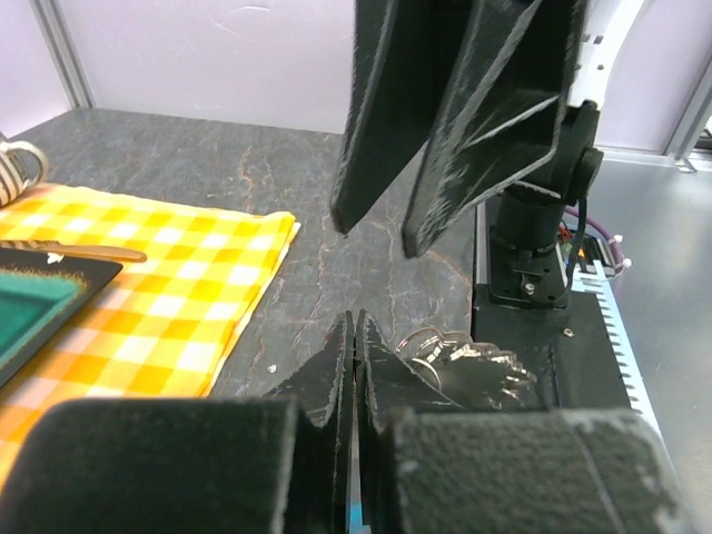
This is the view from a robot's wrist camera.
Between the spot at pixel (22, 23) and the spot at pixel (18, 248), what's closest to the camera?
Answer: Of the spot at pixel (18, 248) and the spot at pixel (22, 23), the one nearer the lens is the spot at pixel (18, 248).
I need to know if the spot at pixel (177, 236) is closer than 30 inches to the camera.
Answer: yes
What's the range from the camera to the spot at pixel (670, 289)?
Answer: The camera sees the spot at pixel (670, 289) at a depth of 16.6 inches.
What distance separates the spot at pixel (373, 263) from the camera?
Answer: Along the camera's viewing axis, the spot at pixel (373, 263) is 17.4 inches out.
Give me the range from the camera to the spot at pixel (280, 306).
Answer: The depth of the spot at pixel (280, 306) is 15.4 inches.
depth of the spot at pixel (557, 325)
Answer: In this image, the depth of the spot at pixel (557, 325) is roughly 14.9 inches.
Estimate, in the real 3D scene, the distance from the spot at pixel (373, 263) to the spot at pixel (22, 23).
Answer: As the crow flies, the spot at pixel (373, 263) to the spot at pixel (22, 23) is 28.1 inches.
Distance from the spot at pixel (670, 289) to the spot at pixel (280, 306)?
Answer: A string stretched from the spot at pixel (280, 306) to the spot at pixel (670, 289) would measure 14.7 inches.
